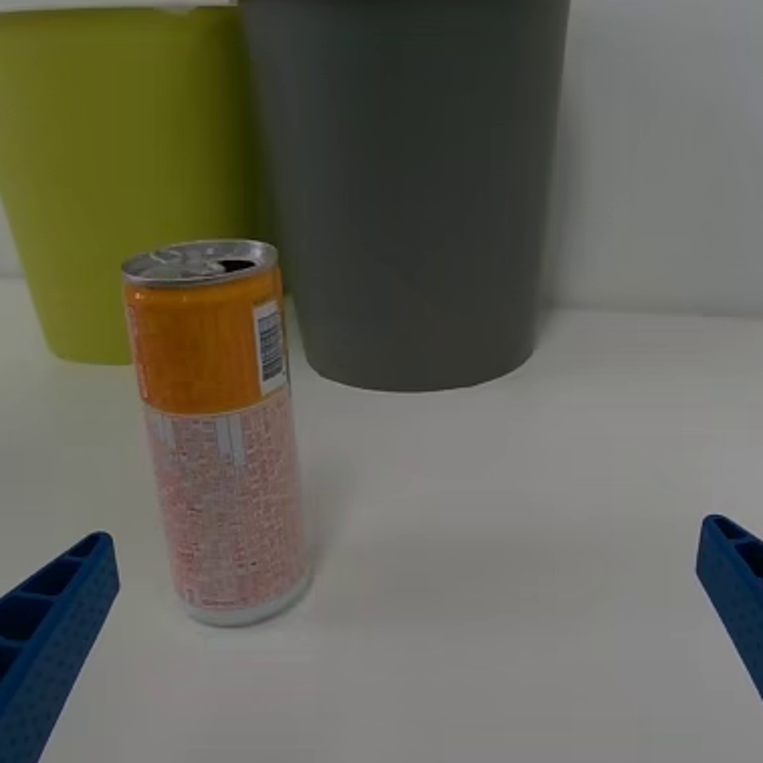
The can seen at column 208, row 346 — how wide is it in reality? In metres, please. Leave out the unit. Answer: 0.047
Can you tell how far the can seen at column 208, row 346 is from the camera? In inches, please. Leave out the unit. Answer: 9.7
